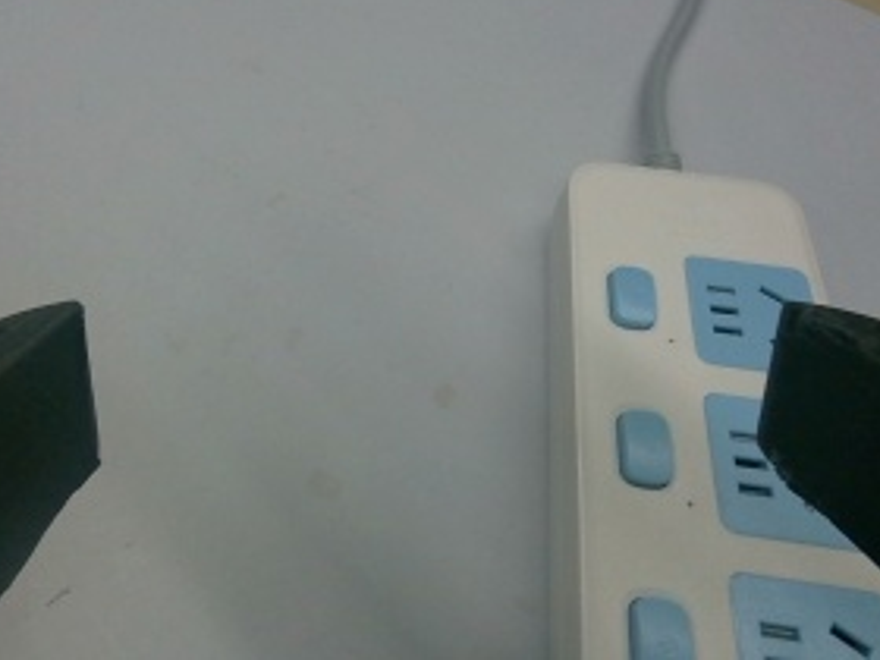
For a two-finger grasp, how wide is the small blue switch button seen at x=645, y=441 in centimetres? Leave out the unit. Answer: 1.3
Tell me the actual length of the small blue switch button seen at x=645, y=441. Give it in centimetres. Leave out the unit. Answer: 1.9
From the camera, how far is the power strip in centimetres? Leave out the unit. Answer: 14.6
